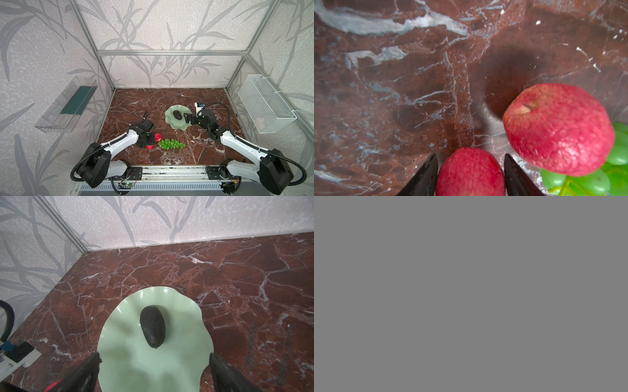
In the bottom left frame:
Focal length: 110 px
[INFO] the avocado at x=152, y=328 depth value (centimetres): 23.2
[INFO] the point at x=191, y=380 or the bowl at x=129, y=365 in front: point at x=191, y=380
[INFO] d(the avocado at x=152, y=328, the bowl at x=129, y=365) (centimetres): 9.6
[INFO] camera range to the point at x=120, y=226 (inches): 20.8
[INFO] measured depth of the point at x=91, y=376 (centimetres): 8.2
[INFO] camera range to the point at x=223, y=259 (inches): 13.5
